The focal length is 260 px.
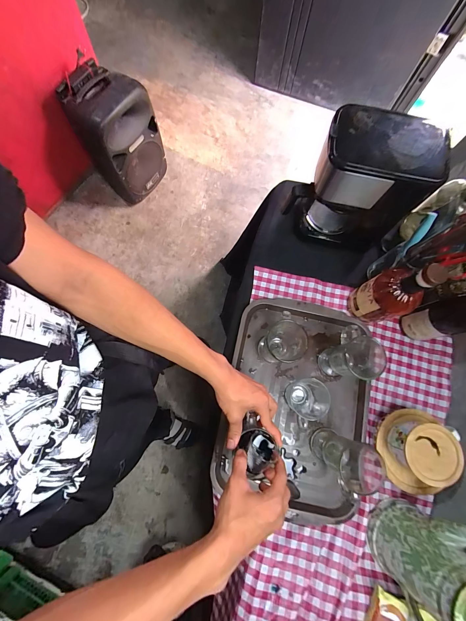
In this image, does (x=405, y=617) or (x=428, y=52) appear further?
(x=428, y=52)

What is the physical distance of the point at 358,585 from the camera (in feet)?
1.539

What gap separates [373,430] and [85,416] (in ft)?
1.808

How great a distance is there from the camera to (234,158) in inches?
58.00

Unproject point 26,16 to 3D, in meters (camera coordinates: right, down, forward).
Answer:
(-0.606, -0.862, 0.775)

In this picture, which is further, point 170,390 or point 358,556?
point 170,390

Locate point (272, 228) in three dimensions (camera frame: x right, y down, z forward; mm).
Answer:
(101, -210, 677)

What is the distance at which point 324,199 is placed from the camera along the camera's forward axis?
510 mm

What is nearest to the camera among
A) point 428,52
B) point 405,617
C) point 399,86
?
point 405,617

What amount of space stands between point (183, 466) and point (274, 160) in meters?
1.621

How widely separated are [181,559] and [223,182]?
1.518 meters

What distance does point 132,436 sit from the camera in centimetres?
38.3

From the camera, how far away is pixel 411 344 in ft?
2.007

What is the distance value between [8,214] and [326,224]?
596mm

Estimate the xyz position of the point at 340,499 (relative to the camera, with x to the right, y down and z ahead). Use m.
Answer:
(0.214, 0.375, 0.524)

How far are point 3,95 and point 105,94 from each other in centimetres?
33.4

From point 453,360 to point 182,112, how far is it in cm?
169.3

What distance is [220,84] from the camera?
148.1cm

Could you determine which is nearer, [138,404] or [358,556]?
[138,404]

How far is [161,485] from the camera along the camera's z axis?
1119 millimetres

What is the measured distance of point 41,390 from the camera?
0.251 meters

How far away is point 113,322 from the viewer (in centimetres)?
30.5

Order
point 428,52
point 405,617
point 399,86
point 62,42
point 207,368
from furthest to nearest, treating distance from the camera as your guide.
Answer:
point 399,86, point 428,52, point 62,42, point 405,617, point 207,368
